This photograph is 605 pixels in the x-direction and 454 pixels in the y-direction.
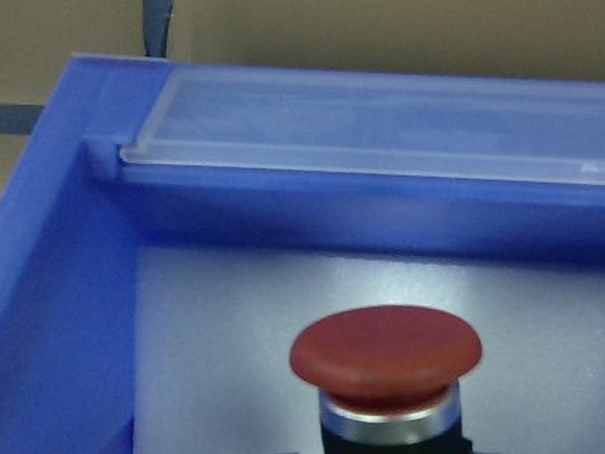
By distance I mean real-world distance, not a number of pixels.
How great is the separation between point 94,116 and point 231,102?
3.3 cm

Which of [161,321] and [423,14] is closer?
[161,321]

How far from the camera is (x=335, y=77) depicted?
0.574 ft

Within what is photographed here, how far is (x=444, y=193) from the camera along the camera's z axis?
15.4 centimetres

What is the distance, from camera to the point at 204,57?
0.736 feet

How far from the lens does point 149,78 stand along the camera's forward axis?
17.2 cm

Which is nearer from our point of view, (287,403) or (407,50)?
(287,403)

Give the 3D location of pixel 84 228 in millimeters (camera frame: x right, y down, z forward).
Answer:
(-51, 0, 158)

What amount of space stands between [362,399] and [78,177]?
0.268ft

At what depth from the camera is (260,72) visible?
0.176 m

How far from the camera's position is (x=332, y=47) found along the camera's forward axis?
0.725ft

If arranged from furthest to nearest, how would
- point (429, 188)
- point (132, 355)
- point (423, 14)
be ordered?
point (423, 14), point (132, 355), point (429, 188)

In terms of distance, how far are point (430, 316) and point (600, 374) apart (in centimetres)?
6.8

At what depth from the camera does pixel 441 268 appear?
19.0 cm

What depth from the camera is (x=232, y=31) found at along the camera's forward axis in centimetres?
22.3

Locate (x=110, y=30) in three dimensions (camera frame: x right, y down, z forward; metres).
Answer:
(-0.064, -0.065, 0.226)

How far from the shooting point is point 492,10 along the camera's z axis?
21.5 cm

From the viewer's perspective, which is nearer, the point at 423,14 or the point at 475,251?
the point at 475,251

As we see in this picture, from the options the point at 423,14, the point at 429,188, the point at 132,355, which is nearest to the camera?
the point at 429,188

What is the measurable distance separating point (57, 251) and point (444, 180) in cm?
8.8

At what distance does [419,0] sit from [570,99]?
0.072 m

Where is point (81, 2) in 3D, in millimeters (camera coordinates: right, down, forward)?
(-73, -75, 226)

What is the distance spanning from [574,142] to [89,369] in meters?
0.132
